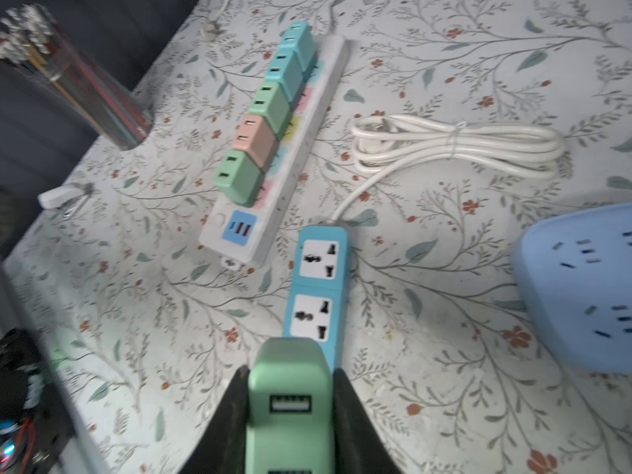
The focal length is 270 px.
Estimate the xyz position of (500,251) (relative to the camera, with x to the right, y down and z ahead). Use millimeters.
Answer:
(155, 11, 242)

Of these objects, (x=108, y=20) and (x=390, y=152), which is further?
(x=108, y=20)

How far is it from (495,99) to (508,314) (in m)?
0.202

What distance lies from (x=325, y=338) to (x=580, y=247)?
19.0 centimetres

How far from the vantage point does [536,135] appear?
0.246 m

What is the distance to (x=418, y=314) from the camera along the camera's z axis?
242mm

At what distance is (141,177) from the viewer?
41.0cm

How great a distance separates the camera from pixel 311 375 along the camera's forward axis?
82 mm

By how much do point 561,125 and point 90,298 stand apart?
1.906ft

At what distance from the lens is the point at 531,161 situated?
23.7 centimetres

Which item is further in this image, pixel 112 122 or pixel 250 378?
pixel 112 122

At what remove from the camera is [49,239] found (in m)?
0.425

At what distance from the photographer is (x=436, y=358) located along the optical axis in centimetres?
22.8

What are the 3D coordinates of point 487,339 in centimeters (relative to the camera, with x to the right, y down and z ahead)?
(13.3, 7.5, 22.4)

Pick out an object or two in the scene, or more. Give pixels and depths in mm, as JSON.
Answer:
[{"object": "blue power strip", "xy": [318, 287], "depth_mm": 241}, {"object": "green plug", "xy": [290, 394], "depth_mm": 80}]

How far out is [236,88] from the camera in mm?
416

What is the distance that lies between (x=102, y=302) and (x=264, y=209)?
0.889 ft

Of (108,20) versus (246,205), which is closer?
(246,205)
